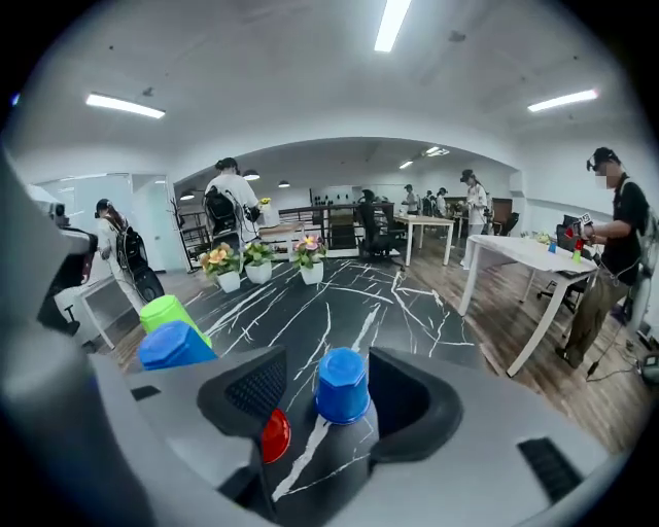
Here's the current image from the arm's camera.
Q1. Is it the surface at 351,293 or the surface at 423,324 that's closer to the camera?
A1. surface at 423,324

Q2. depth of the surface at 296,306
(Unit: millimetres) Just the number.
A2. 375

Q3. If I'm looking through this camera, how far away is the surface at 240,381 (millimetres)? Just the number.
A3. 61

